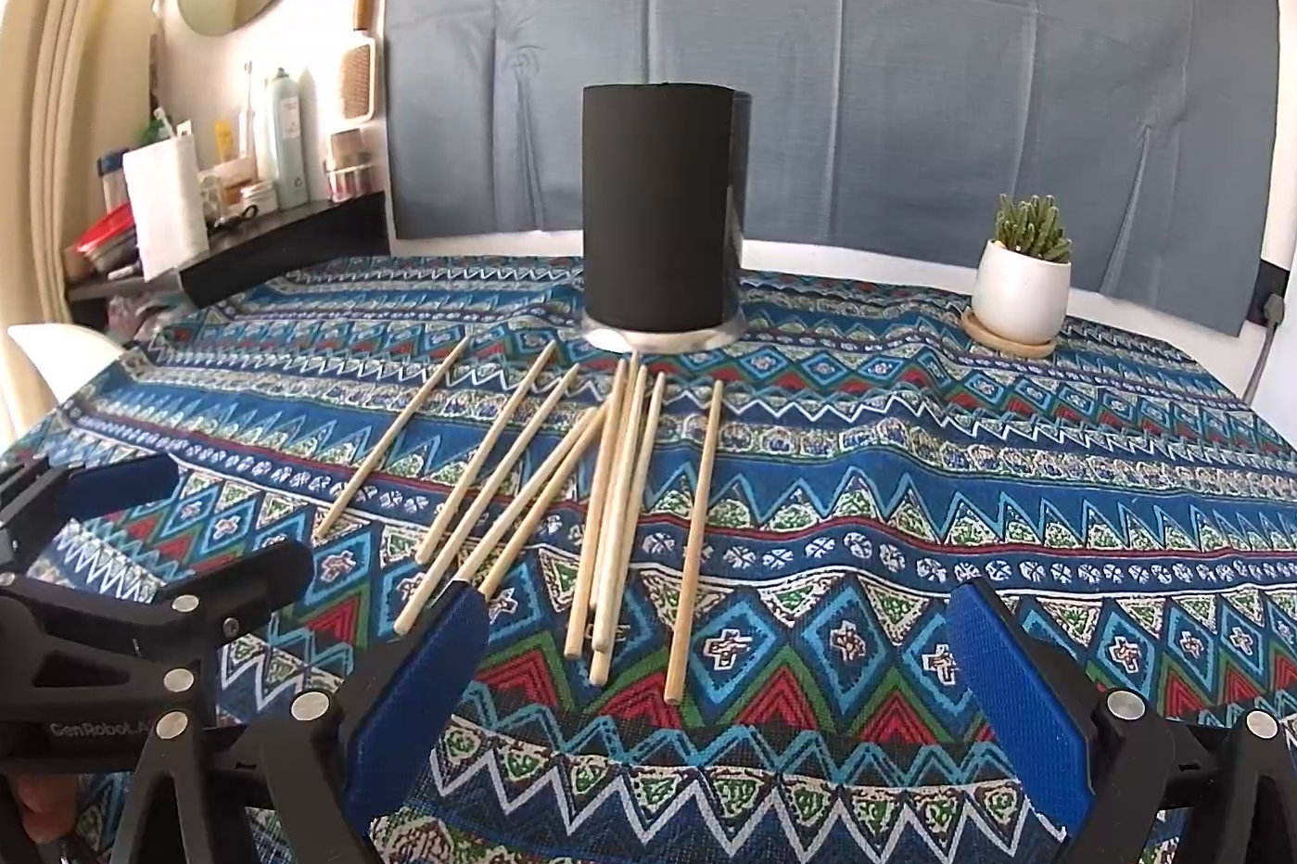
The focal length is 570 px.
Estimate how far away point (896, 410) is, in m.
0.28
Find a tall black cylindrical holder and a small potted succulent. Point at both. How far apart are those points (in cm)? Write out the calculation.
Tall black cylindrical holder: pixel (663, 148), depth ~ 29.6 cm
Small potted succulent: pixel (1023, 278), depth ~ 36.7 cm
Gap across the image ~ 26.3 cm
Depth gap = 36.7 - 29.6 = 7.1 cm
Distance = sqrt(gap across the image**2 + depth gap**2) = sqrt(26.3**2 + 7.1**2) = 27.2 cm
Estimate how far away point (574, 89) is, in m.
0.56
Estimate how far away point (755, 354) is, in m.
0.36
